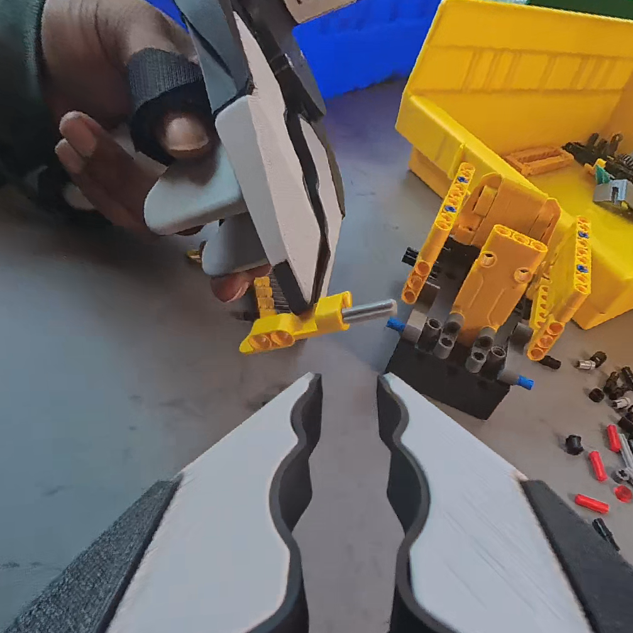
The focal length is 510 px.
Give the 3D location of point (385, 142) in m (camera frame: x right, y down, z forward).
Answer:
(0.059, -0.130, 0.444)

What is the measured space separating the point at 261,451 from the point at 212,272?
4.98 inches

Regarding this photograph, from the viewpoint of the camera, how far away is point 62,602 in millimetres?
67

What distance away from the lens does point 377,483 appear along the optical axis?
20.2cm

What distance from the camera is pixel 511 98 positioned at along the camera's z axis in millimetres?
442

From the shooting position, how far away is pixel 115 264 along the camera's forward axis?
26.8 cm

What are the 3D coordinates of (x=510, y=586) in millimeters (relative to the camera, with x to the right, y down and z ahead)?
(29, 39, 65)

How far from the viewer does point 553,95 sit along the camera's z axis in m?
0.470

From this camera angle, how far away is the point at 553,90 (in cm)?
46.5

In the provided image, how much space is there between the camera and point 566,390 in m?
0.271

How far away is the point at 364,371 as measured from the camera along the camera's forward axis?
0.818 feet

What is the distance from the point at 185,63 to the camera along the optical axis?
7.57 inches

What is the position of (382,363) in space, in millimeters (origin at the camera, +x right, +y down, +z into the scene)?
(35, 27, 257)
